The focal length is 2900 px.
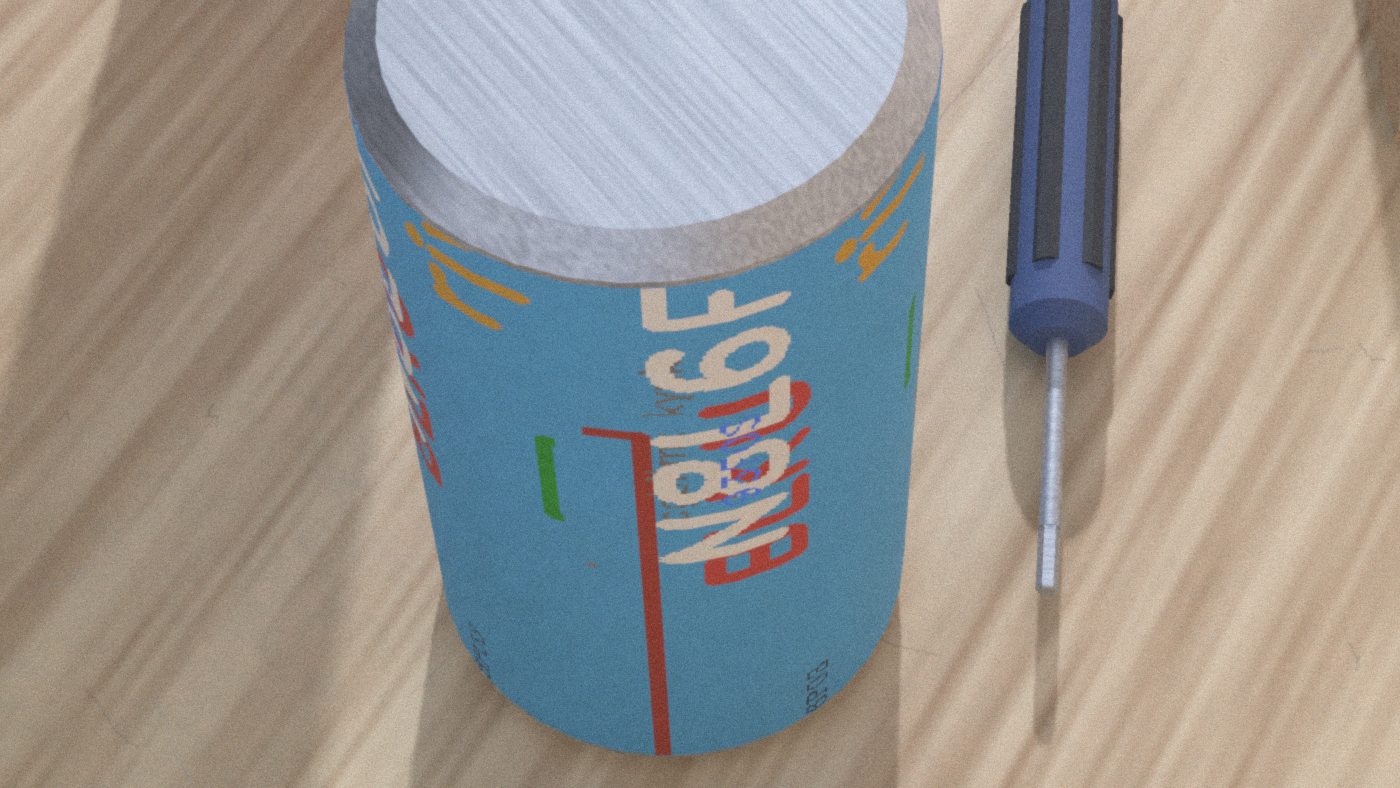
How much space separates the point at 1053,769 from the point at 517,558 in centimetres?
8.7

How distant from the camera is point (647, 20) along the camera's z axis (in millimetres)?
315

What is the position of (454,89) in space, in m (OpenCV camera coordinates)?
(-0.026, -0.033, 0.310)

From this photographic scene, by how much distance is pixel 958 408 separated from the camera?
1.416 ft

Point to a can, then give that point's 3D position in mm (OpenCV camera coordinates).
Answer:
[657, 339], at (-5, -6, 310)

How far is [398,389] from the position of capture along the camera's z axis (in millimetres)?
435

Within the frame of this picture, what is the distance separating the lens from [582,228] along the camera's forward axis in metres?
0.301

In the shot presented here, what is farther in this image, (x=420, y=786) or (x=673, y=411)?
(x=420, y=786)

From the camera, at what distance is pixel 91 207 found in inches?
17.91

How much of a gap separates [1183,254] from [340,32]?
141mm

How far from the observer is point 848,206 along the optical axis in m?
0.305

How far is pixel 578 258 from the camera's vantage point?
0.988ft

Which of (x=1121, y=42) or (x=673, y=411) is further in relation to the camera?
(x=1121, y=42)

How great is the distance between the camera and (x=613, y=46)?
0.313 metres

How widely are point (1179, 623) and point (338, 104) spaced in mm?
158

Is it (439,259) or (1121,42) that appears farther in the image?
(1121,42)

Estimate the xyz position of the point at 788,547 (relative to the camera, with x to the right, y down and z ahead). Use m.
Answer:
(0.011, 0.019, 0.356)

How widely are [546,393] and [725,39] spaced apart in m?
0.044
